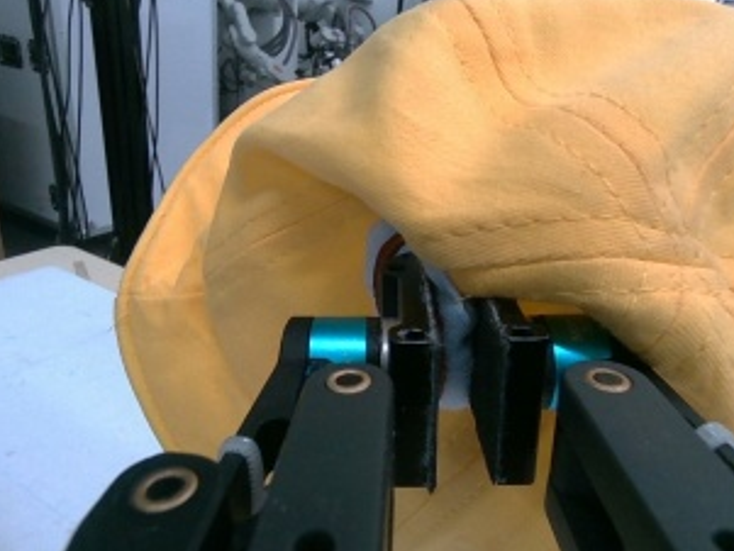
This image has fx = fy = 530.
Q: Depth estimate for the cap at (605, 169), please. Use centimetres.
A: 8.6
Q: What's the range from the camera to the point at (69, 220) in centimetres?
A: 193.5
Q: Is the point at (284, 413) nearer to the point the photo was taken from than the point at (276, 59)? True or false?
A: true
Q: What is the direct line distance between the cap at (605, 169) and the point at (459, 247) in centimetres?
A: 2.7
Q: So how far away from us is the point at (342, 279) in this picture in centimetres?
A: 13.4
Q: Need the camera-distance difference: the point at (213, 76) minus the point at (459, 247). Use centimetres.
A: 225.9
